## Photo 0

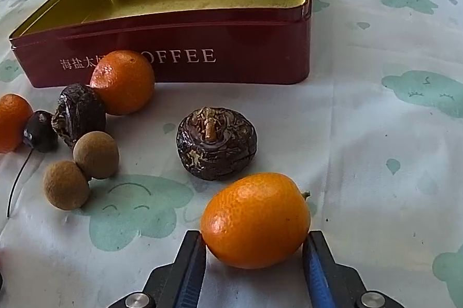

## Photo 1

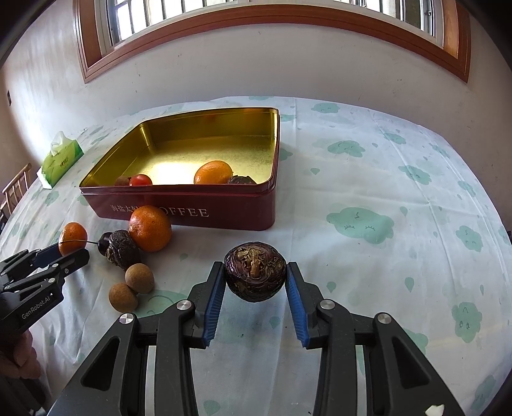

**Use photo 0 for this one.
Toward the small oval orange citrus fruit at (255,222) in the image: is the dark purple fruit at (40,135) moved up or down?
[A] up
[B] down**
B

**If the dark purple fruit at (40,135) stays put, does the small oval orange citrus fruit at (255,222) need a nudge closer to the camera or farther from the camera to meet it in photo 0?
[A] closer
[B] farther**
B

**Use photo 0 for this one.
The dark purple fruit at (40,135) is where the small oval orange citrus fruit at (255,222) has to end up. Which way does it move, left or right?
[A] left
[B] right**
A

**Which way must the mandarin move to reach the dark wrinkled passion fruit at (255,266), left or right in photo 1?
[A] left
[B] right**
B

